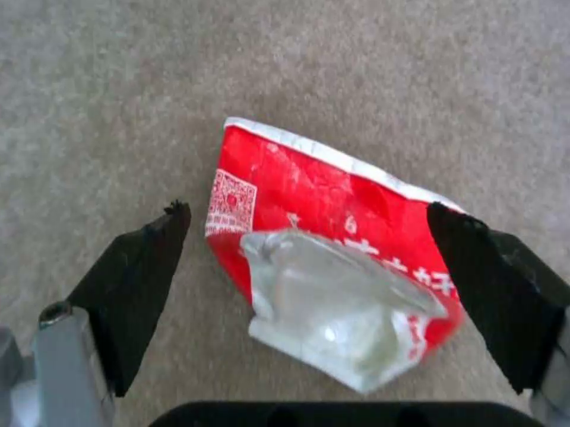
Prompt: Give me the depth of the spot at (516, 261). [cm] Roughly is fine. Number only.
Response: 8

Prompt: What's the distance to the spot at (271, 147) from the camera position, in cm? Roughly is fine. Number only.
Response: 17

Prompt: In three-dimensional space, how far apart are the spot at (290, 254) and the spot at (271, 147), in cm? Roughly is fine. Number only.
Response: 5

